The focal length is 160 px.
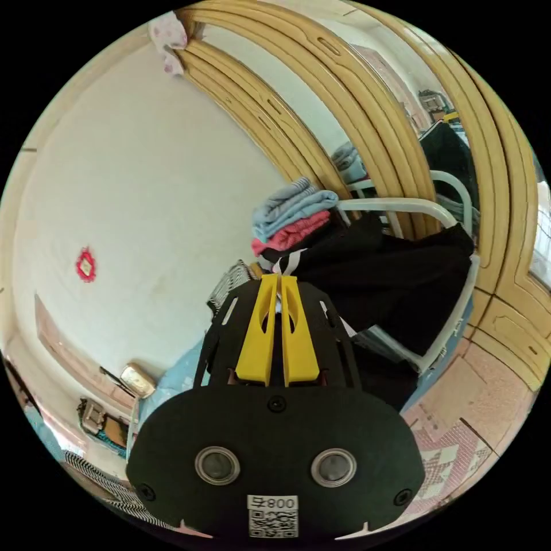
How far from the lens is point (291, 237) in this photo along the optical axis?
51.9 cm

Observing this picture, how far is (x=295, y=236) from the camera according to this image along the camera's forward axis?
51.6cm
